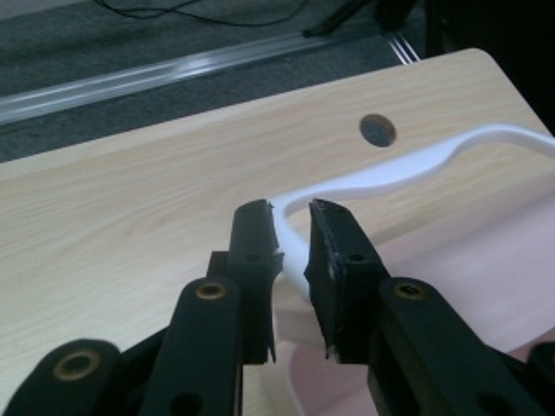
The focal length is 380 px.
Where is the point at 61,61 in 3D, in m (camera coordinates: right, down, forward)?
(-0.703, -0.477, 1.175)

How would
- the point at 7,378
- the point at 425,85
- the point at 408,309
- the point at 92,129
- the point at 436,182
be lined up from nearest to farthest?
the point at 408,309 < the point at 7,378 < the point at 436,182 < the point at 425,85 < the point at 92,129

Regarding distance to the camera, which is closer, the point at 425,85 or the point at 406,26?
the point at 425,85

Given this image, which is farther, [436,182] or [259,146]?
[436,182]

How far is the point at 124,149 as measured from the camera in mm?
395

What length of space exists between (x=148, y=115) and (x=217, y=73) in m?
0.291

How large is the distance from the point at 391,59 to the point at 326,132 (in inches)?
48.13

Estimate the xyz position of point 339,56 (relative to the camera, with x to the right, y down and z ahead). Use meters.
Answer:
(0.233, -0.581, 1.456)

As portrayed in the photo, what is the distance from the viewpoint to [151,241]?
1.198 ft

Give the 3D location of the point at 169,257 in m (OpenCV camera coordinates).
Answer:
(-0.107, 0.049, 0.363)

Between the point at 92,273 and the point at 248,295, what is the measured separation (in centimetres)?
31.4

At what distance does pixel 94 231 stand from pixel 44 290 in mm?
68

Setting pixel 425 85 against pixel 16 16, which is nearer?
pixel 425 85

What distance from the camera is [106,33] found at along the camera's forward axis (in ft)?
4.092

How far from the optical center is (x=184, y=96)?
124.8 centimetres

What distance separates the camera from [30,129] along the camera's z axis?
1.083m

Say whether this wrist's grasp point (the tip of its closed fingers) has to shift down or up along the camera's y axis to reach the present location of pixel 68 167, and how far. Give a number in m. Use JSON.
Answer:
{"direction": "up", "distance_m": 0.050}

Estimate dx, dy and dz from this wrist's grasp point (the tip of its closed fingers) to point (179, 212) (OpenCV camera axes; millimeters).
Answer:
(-104, -3, 269)

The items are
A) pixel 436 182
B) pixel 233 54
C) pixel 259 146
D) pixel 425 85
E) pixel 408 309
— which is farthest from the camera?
pixel 233 54

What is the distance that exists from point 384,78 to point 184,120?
27.6 centimetres

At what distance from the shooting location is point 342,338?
8.3 centimetres

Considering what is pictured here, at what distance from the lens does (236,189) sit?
0.407m

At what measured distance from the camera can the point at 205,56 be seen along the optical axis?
1.303 meters

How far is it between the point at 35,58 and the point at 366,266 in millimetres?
1429

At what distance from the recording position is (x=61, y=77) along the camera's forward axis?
1.157 m

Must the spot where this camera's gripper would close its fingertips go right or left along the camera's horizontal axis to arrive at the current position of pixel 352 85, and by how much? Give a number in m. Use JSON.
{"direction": "right", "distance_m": 0.096}

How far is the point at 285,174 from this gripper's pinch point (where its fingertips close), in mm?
316
